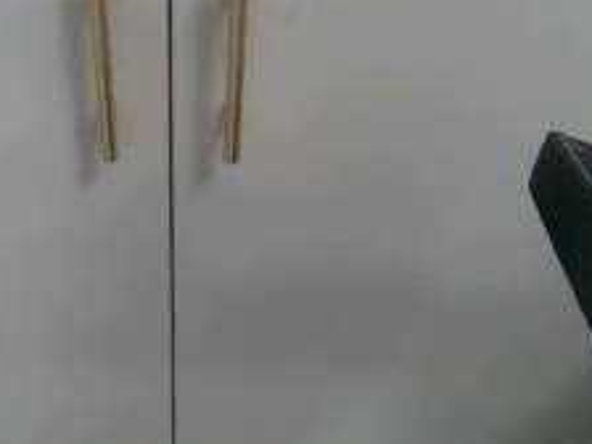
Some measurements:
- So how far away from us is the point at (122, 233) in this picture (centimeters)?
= 66.4
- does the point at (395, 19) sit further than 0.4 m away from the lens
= yes
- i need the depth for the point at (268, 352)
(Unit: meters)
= 0.795
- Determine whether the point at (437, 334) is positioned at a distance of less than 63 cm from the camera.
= no
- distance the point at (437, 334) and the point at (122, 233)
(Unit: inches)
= 11.9
